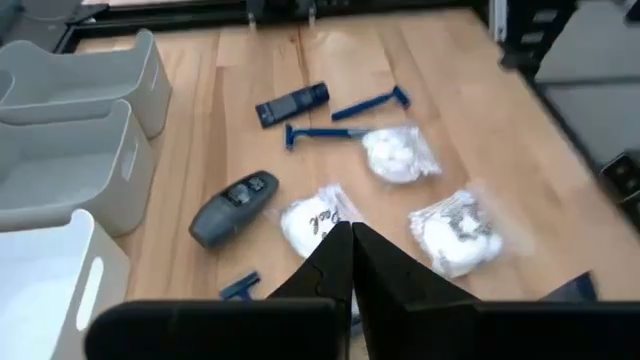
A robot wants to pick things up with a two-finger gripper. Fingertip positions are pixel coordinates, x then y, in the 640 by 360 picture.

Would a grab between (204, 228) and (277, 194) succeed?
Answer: No

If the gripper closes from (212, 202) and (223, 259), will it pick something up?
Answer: Yes

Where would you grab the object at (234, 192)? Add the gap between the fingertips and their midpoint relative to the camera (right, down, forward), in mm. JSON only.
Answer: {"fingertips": [[236, 174], [276, 226]], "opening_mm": 87, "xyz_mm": [-76, 18, 367]}

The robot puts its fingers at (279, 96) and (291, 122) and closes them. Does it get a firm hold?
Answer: Yes

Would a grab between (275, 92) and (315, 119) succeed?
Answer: Yes

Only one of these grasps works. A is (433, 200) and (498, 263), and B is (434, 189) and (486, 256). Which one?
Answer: A

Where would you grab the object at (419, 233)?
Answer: [[433, 201], [477, 275]]

